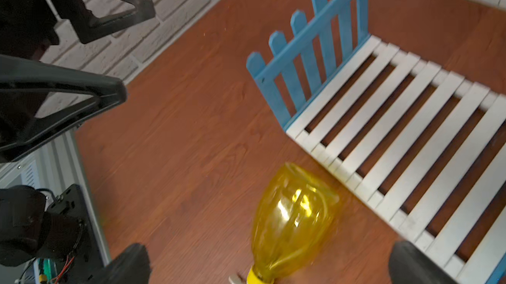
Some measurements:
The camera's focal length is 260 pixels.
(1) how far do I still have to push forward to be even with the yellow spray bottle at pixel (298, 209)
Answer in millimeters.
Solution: Still 153 millimeters.
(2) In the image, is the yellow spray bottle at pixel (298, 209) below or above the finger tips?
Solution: The yellow spray bottle at pixel (298, 209) appears above the finger tips in the image.
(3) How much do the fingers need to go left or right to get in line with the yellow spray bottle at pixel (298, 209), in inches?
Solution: Looks like 1.1 inches right.
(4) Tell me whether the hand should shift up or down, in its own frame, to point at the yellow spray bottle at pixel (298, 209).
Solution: You'd move down.
